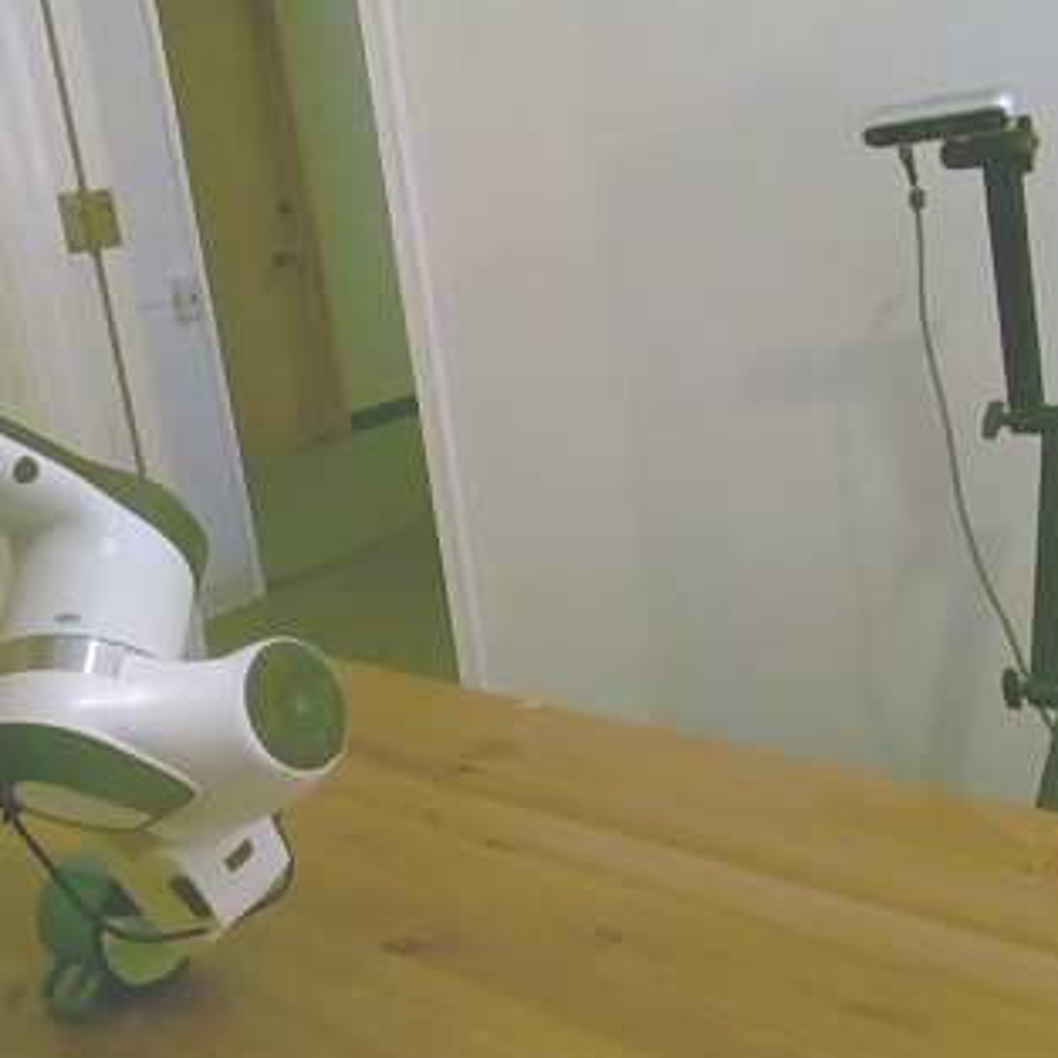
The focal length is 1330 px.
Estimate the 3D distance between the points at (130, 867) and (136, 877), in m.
0.008
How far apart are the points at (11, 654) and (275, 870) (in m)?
0.230
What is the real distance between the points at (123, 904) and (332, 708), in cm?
28.1
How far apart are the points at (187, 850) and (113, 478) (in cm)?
21.8
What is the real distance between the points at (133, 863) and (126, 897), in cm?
5.4
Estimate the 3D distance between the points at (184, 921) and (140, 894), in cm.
3.6
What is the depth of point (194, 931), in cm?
81.1
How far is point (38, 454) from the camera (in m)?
0.655
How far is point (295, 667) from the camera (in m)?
0.679
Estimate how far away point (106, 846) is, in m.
0.822
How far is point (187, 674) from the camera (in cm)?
65.7
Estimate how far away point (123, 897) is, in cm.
85.7
